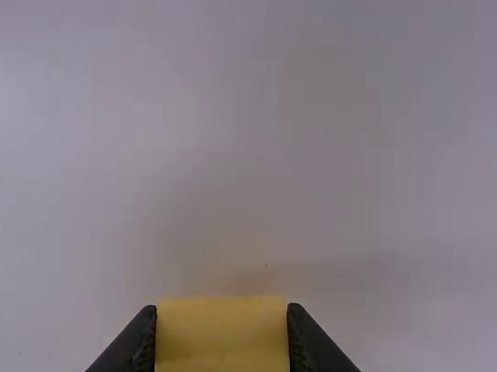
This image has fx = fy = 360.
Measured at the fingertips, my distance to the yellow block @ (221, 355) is 1.3 centimeters.
